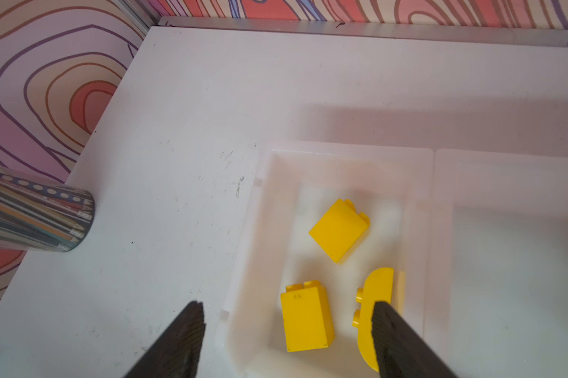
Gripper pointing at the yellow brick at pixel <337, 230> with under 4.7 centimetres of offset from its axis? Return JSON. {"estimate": false}
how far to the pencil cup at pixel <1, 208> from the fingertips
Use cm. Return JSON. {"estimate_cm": 35.5}
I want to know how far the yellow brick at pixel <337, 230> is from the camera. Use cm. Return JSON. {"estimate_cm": 20.6}
